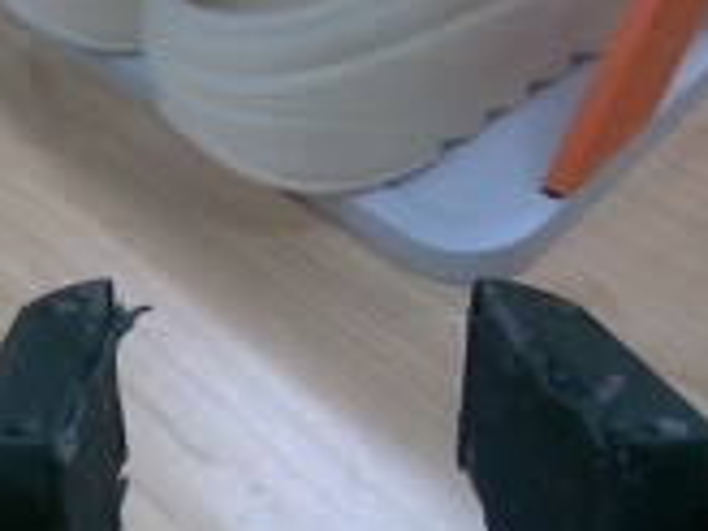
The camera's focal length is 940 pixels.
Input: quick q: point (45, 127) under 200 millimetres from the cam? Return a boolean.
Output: false
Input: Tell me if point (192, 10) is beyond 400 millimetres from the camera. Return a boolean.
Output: false
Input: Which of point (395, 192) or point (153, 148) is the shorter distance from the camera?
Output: point (395, 192)
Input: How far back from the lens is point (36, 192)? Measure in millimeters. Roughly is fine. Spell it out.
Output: two hundred eighty-two millimetres
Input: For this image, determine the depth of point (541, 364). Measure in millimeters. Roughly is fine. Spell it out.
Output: eighty-nine millimetres
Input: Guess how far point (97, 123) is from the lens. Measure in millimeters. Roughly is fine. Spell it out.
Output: three hundred millimetres
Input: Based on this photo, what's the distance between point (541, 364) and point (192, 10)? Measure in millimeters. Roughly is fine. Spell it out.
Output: one hundred fifty-eight millimetres
